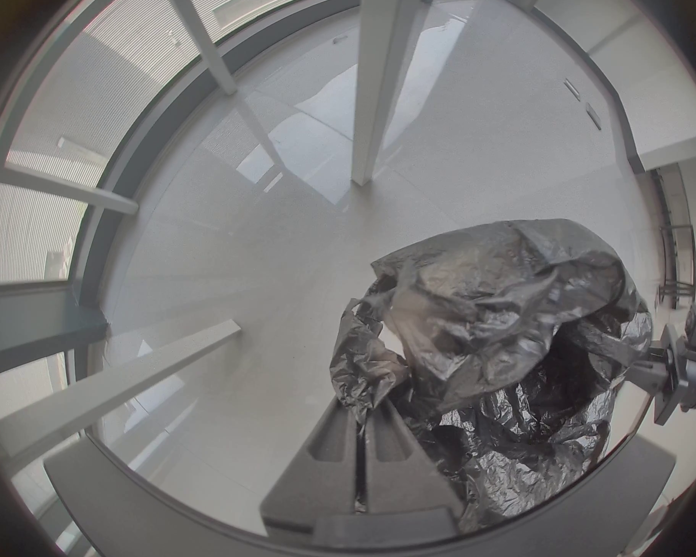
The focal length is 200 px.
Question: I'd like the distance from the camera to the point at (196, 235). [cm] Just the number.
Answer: 30.8

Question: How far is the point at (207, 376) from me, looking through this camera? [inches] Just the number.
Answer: 12.5

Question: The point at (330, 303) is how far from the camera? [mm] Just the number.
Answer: 318

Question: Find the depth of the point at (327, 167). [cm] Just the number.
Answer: 31.1

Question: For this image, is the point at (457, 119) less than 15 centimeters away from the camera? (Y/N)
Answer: N

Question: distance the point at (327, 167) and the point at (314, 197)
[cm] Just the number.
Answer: 5.9

